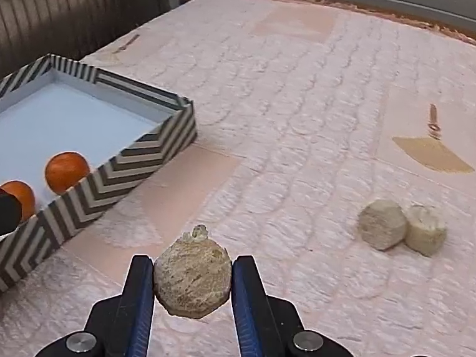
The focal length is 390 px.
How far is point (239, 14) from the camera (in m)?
0.542
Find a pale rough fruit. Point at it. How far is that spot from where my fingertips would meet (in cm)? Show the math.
Where the fingertips would meet: at (187, 277), depth ≈ 12.9 cm
Pale rough fruit: at (194, 267), depth ≈ 11.6 cm
Ahead = object depth − fingertip depth = 11.6 − 12.9 = -1.3 cm
Right of the fingertips ≈ 0.2 cm
Down from the fingertips ≈ -0.7 cm
Distance = √(ahead² + right² + down²) = √((-1.3)² + 0.2² + (-0.7)²) = 1.5 cm
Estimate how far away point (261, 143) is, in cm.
30.4
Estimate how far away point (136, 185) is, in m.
0.278
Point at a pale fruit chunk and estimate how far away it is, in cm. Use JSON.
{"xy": [426, 230], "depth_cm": 19.8}
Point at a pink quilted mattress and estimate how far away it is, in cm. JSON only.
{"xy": [274, 75], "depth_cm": 38.4}
